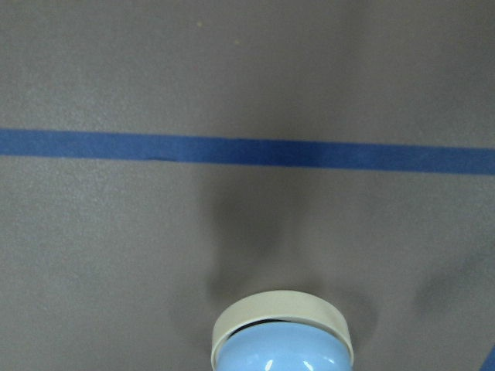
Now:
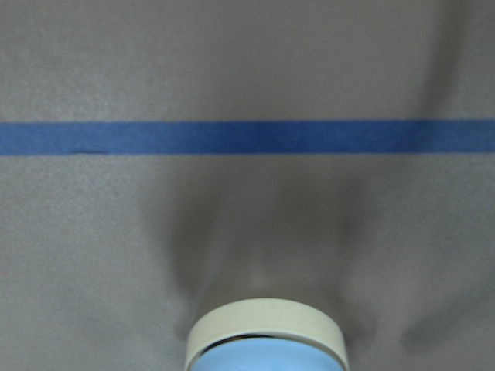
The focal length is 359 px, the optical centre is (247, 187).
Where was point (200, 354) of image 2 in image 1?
[229, 336]
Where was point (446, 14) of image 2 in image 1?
[445, 69]
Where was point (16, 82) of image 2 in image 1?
[112, 100]
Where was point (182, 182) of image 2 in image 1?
[230, 186]
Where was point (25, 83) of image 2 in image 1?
[119, 101]
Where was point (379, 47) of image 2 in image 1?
[394, 90]
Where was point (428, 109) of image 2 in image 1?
[428, 138]
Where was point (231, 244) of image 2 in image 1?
[263, 240]
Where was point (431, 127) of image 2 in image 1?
[430, 152]
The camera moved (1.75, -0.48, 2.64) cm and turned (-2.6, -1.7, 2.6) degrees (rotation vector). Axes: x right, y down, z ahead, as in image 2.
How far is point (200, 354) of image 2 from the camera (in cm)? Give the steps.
Match in image 1: (229, 336)
Lens distortion: small
With the camera's turn undone = (229, 336) rotated by (2.6, 1.7, -2.6) degrees = (246, 318)
Shift in x = 246 - 200 = 46 px
Pixels from centre = 246 - 247 = -1 px
Depth = (focal length * move right - pixels from centre * move ahead) / shift = (359 * 1.75 - (-1) * 2.64) / 46 = (628.25 - (-2.64)) / 46 = 630.89 / 46 = 13.7 cm
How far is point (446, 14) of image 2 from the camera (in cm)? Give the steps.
Match in image 1: (445, 69)
Lens distortion: small
With the camera's turn undone = (445, 69) rotated by (2.6, 1.7, -2.6) degrees = (456, 39)
Shift in y = 39 - 14 = 25 px
Pixels from centre = 39 - 187 = -148 px
Depth = (focal length * move down - pixels from centre * move ahead) / shift = (359 * (-0.48) - (-148) * 2.64) / 25 = (-172.32 - (-390.72)) / 25 = 218.4 / 25 = 8.7 cm
